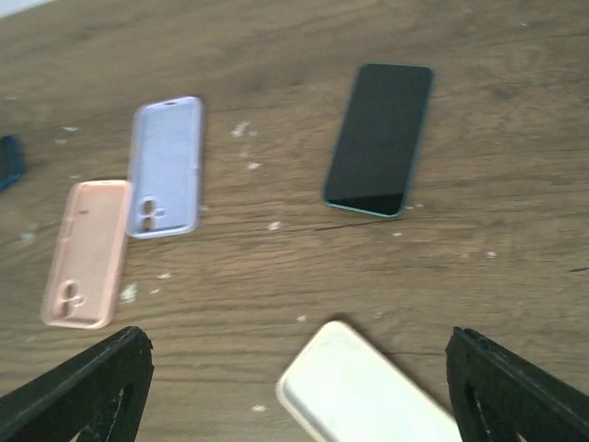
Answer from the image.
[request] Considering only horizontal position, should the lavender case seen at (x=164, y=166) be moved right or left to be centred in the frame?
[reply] Right
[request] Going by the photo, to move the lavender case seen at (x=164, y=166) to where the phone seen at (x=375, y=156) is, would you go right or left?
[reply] Right
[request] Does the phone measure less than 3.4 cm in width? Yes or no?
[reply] No
